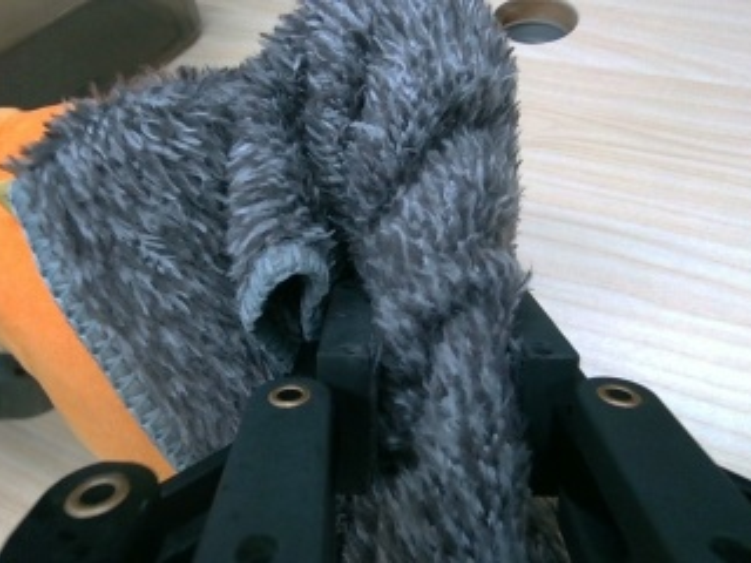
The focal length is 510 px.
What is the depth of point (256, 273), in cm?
8.2
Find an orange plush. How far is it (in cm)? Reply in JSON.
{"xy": [22, 306], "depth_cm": 11.6}
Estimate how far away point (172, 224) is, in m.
0.091
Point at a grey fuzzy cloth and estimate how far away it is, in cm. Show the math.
Pixel: (212, 179)
Edges: (67, 314), (521, 272)
Apparent span = √((521 − 67)² + (314 − 272)²) = 456 px
Actual span ≈ 7.9 cm
Depth = focal length × actual span / apparent span = 510 × 7.9 / 456 = 8.8 cm
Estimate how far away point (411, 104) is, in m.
0.084
